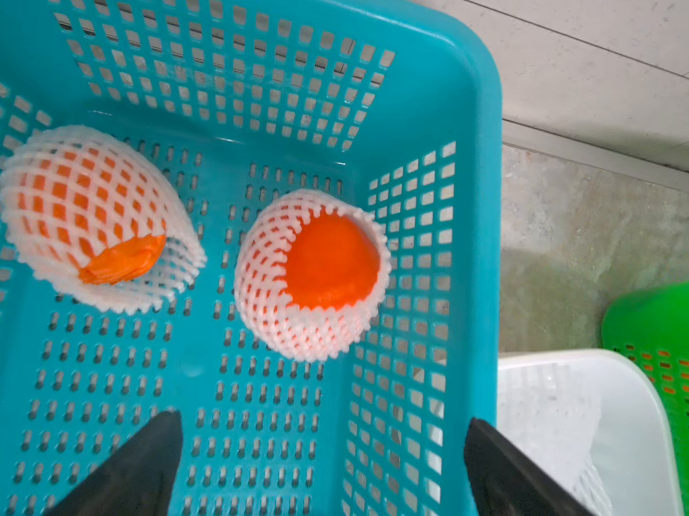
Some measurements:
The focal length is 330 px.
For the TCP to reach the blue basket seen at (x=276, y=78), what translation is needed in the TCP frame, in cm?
2.8 cm to the left, then 7.5 cm up, then 13.8 cm forward
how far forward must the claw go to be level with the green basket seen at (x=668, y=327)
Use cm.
10.9 cm
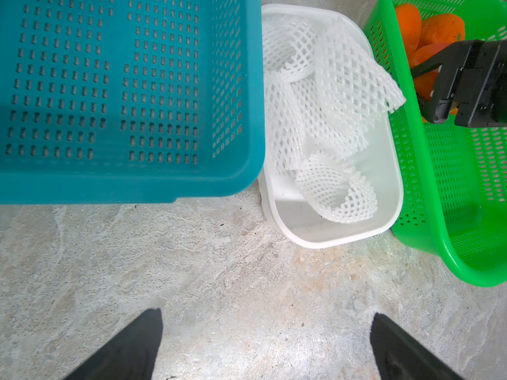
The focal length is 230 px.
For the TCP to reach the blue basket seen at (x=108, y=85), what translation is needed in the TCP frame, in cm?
16.6 cm to the left, then 7.1 cm up, then 19.1 cm forward
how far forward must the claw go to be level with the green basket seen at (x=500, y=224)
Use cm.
22.6 cm
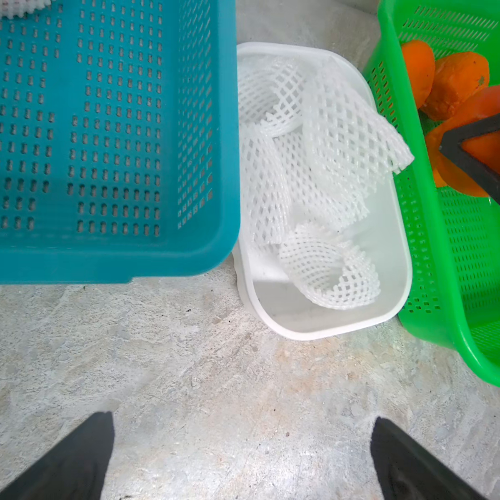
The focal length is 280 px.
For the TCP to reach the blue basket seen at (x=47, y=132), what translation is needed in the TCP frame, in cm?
17.0 cm to the left, then 7.3 cm up, then 19.9 cm forward
